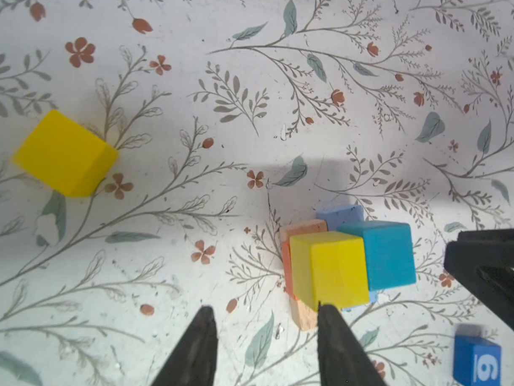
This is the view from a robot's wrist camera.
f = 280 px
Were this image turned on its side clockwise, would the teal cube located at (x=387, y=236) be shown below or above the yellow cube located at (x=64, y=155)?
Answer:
below
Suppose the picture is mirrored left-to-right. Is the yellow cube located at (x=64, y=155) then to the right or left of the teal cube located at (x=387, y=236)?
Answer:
right
